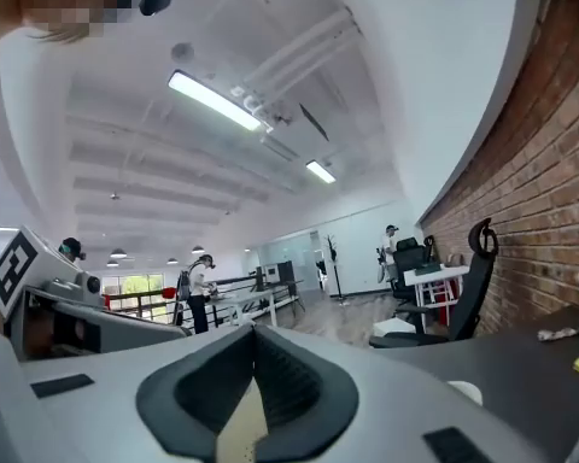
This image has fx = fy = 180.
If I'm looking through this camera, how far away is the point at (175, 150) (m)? 2.72 m.
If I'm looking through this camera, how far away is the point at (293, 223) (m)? 5.76 m.
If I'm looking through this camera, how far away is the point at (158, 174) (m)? 3.25 m.
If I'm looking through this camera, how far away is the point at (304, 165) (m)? 4.70 m.
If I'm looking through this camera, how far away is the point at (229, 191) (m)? 4.99 m.
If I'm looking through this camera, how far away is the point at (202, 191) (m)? 4.93 m.
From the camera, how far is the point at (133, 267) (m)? 4.69 m.
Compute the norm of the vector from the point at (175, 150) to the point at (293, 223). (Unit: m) 3.93 m.
